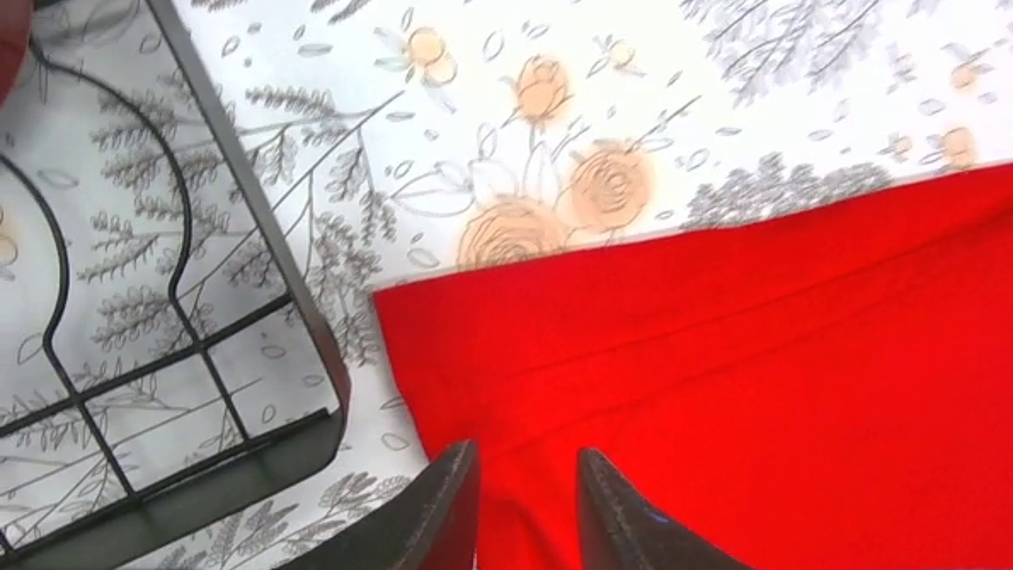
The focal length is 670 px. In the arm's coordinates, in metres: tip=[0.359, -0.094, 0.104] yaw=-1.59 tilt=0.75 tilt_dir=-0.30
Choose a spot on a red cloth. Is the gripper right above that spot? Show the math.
Red cloth: pixel (845, 387)
Going straight down, the gripper lands at: (471, 396)
Offset right in the picture ~ 0.149 m
Offset up in the picture ~ -0.003 m
Picture right, in the arm's axes = (cos(yaw), sin(yaw)) = (cos(-1.59), sin(-1.59)) = (-0.019, -1.000)
Picture up, in the arm's axes = (-sin(yaw), cos(yaw)) = (1.000, -0.019)
Move = offset right * picture right + offset up * picture up = 0.149 * (-0.019, -1.000) + (-0.003) * (1.000, -0.019) = (-0.006, -0.149) m
Goal = tip + move = (0.359, -0.094) + (-0.006, -0.149) = (0.353, -0.243) m
Length of the move = sqrt((-0.006)**2 + (-0.149)**2) = 0.149 m
Lined up (within 0.02 m)? 0.149 >= 0.02, so no
